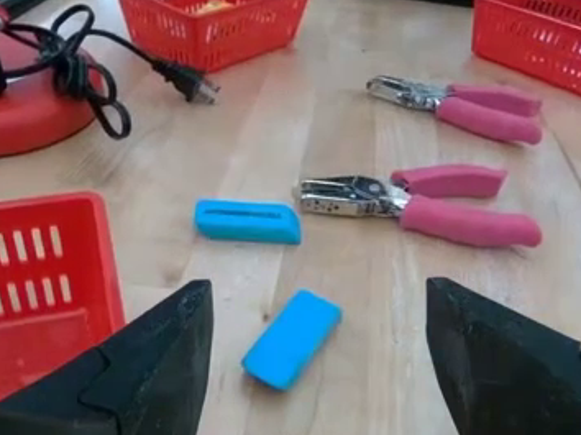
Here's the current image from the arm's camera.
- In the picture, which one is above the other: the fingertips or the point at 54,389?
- In the picture, the fingertips are above the point at 54,389.
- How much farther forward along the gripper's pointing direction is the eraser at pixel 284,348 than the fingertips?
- Around 3.9 inches to go.
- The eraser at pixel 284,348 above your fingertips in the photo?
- No.
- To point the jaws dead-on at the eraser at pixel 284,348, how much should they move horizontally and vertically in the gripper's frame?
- Go 0.1 inches to the left and 3.2 inches down.
